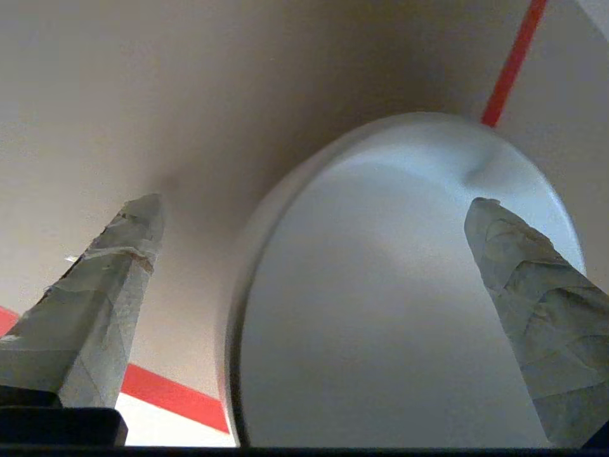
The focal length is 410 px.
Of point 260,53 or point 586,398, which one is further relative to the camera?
point 260,53

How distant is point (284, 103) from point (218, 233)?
51 mm

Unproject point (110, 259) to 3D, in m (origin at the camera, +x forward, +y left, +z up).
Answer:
(0.090, 0.044, -0.007)

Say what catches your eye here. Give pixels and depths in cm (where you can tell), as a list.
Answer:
- dish (384, 305)
- bare shelf (35, 127): 11.2 cm

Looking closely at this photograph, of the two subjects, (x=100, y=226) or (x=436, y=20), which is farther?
(x=436, y=20)

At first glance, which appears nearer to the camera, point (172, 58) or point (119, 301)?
point (119, 301)

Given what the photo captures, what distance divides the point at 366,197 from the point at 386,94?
0.169ft

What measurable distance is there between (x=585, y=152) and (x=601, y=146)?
14 mm

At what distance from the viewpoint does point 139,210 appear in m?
0.111

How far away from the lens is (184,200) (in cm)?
12.9

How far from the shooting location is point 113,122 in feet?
0.394

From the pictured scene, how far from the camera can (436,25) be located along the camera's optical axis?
176 millimetres

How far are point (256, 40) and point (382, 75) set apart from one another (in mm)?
52

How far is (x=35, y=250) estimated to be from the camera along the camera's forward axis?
0.112 m

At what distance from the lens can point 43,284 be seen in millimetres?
113

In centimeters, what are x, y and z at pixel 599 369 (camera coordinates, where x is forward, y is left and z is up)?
(7.3, -5.1, -2.4)

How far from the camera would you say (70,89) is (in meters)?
0.115

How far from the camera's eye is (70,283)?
0.273 feet
